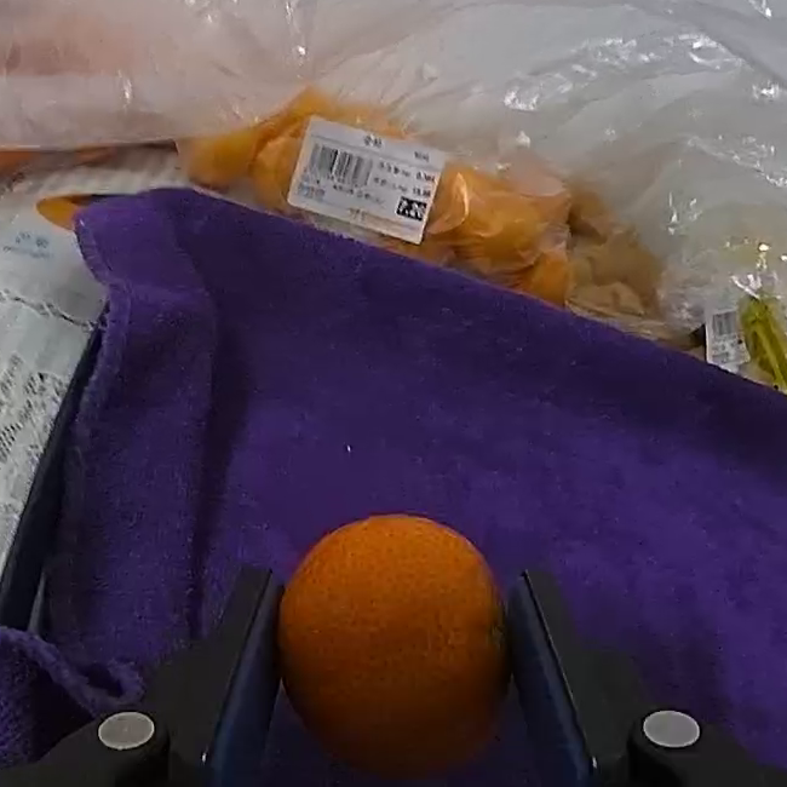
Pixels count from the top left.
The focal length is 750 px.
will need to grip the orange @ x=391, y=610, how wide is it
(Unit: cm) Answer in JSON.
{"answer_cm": 3.4}
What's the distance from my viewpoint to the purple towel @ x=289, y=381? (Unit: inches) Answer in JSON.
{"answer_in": 8.4}
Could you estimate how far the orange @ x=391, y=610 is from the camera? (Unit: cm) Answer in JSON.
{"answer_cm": 10.3}
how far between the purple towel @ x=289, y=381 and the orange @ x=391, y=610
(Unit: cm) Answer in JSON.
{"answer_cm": 11.8}
